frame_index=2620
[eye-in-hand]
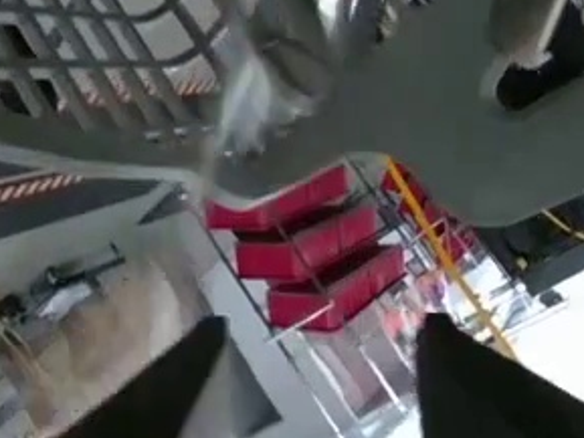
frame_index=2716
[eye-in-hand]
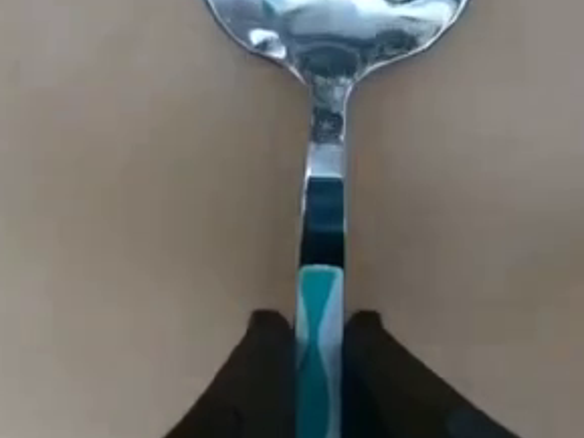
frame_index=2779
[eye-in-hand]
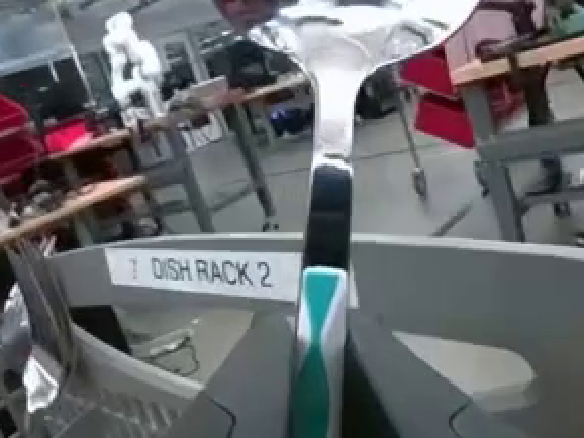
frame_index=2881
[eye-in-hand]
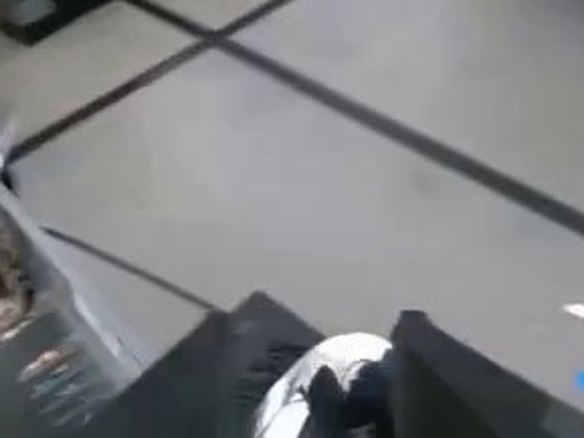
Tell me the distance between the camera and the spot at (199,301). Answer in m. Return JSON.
{"value_m": 1.45}

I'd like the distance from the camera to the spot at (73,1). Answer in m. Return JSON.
{"value_m": 2.37}

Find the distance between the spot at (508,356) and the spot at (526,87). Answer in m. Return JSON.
{"value_m": 0.93}

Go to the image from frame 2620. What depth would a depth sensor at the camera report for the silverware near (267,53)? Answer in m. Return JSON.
{"value_m": 0.14}

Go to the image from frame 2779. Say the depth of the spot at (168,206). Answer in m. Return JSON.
{"value_m": 4.47}

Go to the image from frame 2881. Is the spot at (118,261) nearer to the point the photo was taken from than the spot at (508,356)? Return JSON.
{"value": false}

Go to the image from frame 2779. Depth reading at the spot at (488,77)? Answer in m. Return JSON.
{"value_m": 2.47}

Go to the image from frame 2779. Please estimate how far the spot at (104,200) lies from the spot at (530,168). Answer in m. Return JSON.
{"value_m": 1.93}

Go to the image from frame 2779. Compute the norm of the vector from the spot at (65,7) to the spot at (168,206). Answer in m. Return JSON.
{"value_m": 1.96}

